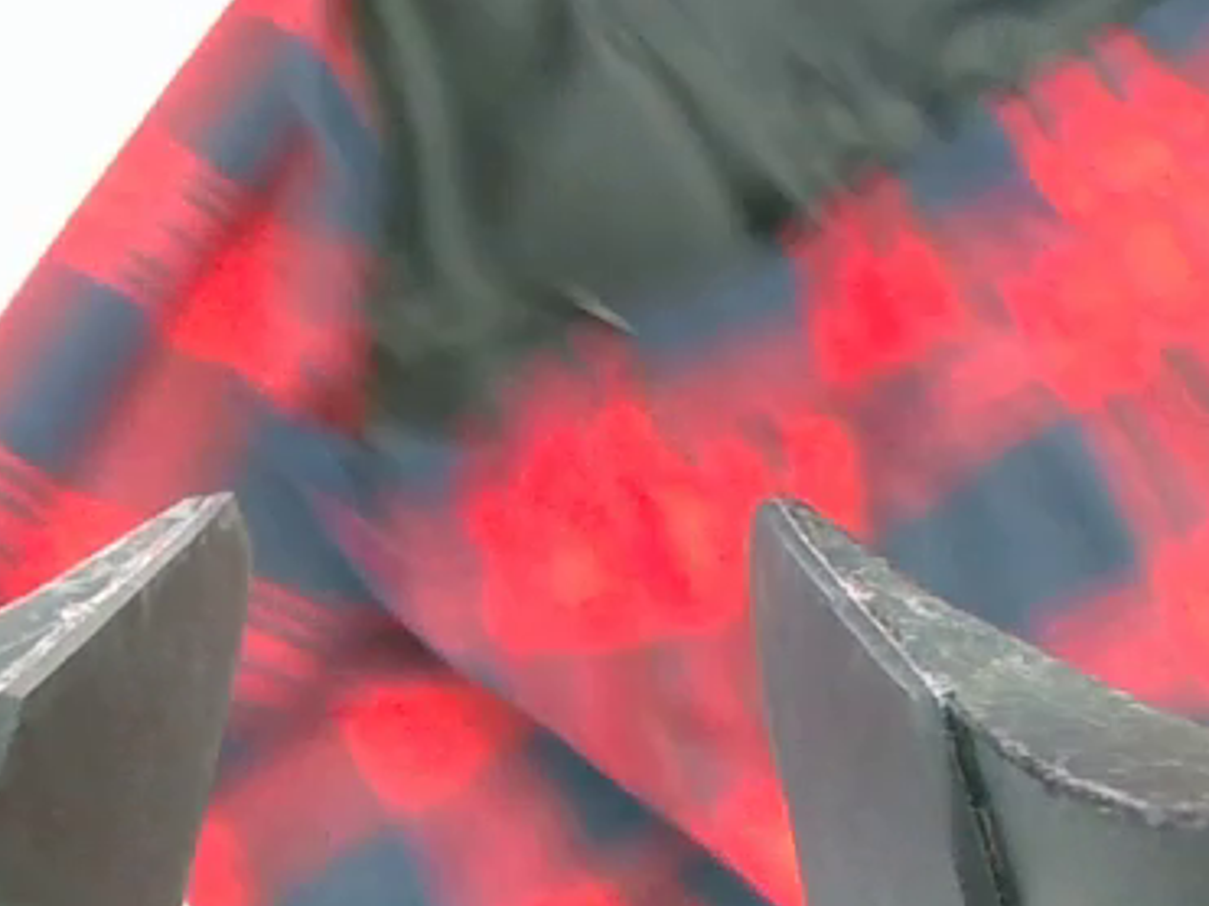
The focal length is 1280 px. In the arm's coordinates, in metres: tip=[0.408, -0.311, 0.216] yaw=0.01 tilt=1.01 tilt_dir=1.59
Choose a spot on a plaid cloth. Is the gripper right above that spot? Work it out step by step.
Plaid cloth: pixel (1181, 369)
Going straight down, the gripper lands at: (535, 524)
Gap right in the picture ≈ 0.156 m
Gap up in the picture ≈ 0.035 m
Picture right, in the arm's axes = (cos(yaw), sin(yaw)) = (cos(0.01), sin(0.01)) = (1.000, 0.010)
Picture up, in the arm's axes = (-sin(yaw), cos(yaw)) = (-0.010, 1.000)
Move = gap right × picture right + gap up × picture up = 0.156 × (1.000, 0.010) + 0.035 × (-0.010, 1.000) = (0.156, 0.037) m
Target = tip + move = (0.408, -0.311) + (0.156, 0.037) = (0.564, -0.274) m
Length of the move = √(0.156² + 0.037²) = 0.160 m
Lined up (within 0.02 m)? 0.160 ≥ 0.02, so no
